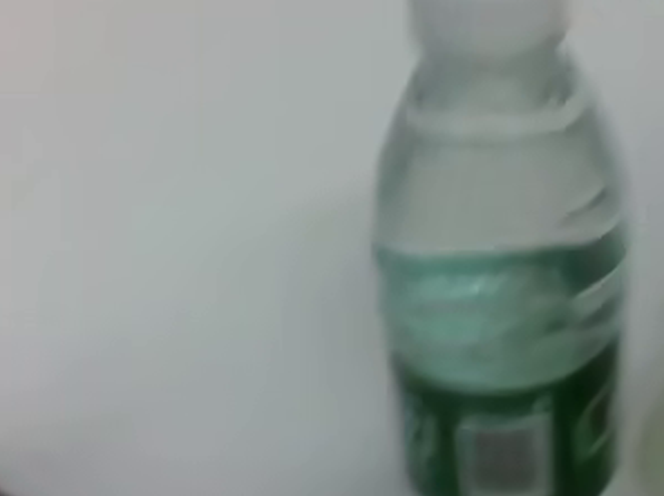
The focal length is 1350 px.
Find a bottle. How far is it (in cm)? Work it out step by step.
Pixel: (499, 233)
Endpoints: (374, 244), (624, 244)
Size in the image = 624 - 374 = 250 px
Real size ~ 5.7 cm
Distance from the camera = focal length * real size / size in the image = 1350 * 5.7 / 250 = 30.8 cm
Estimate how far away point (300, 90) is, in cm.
55.3
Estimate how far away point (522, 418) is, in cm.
31.8
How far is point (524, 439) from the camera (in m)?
0.32
